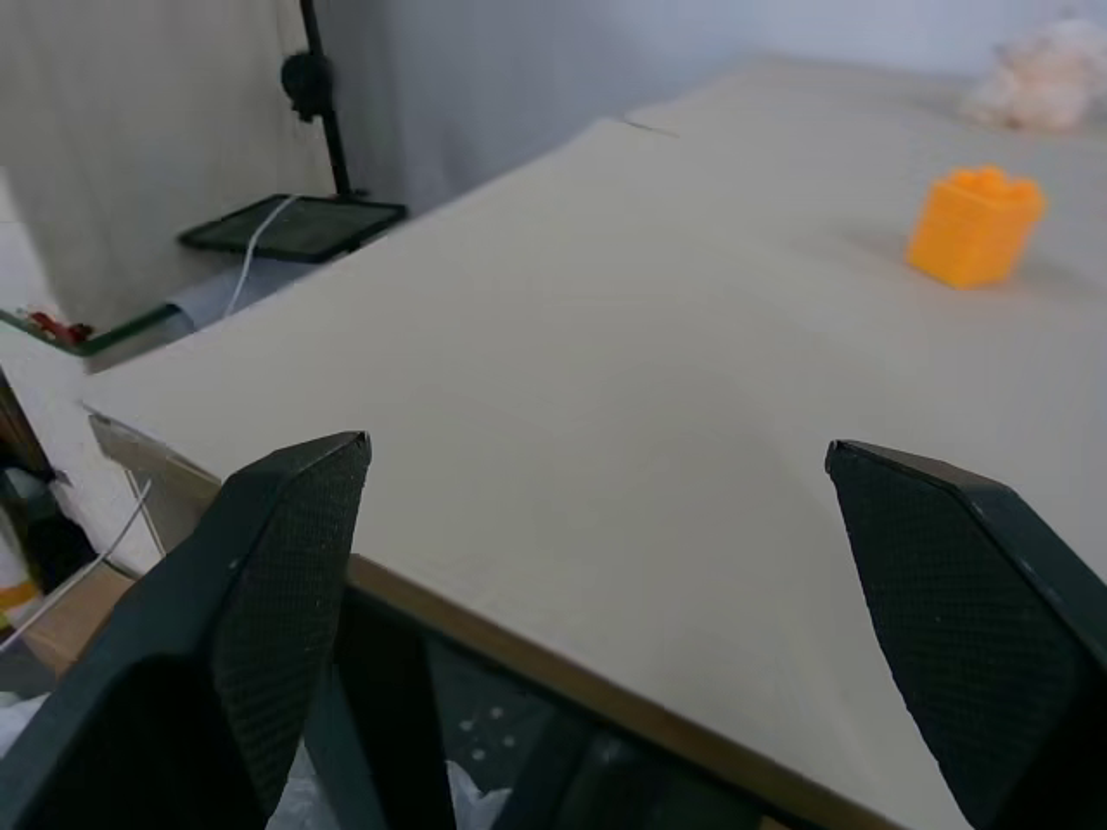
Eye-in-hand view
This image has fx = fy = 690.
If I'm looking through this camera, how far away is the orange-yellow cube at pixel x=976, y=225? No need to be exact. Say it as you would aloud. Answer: twelve inches
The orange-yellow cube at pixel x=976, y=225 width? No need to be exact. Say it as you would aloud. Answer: two inches
